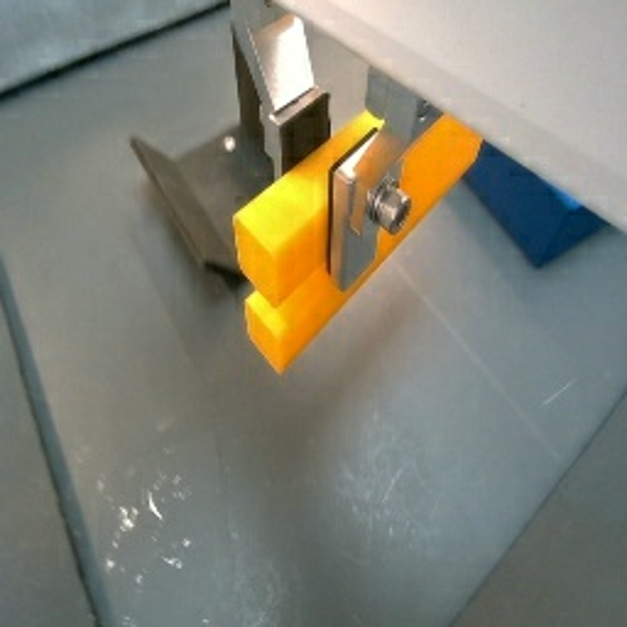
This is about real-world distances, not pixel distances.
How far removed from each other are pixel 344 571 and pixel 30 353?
0.231 m

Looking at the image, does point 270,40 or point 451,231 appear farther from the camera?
point 451,231

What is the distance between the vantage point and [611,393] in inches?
9.92

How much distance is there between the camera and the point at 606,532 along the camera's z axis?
186mm

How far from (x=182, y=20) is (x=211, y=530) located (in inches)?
16.73

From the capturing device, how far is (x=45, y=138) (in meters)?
0.353

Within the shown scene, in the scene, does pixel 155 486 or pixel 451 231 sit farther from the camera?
pixel 451 231

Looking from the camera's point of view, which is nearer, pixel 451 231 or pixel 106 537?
pixel 106 537

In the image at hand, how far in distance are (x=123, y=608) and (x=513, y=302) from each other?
0.290 meters

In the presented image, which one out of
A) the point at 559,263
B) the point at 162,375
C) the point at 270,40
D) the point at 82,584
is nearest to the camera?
the point at 270,40

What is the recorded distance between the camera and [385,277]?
0.291 meters

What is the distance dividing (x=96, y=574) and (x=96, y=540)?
0.044 ft

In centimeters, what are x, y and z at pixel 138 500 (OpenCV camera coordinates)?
(-9.7, 8.1, 21.8)

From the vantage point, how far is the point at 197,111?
0.375 metres

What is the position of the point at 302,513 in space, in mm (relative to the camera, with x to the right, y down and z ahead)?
(-2, 85, 217)

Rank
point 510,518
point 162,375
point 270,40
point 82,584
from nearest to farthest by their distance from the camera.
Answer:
1. point 270,40
2. point 82,584
3. point 510,518
4. point 162,375

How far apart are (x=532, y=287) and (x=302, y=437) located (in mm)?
196

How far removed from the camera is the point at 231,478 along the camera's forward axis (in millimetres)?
225

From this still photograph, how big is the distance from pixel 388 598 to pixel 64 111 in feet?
1.377

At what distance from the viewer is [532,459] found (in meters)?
0.232

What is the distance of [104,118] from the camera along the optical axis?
367 millimetres

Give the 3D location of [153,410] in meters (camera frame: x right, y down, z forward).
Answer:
(-0.098, 0.046, 0.242)

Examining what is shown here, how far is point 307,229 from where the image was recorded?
0.138 m
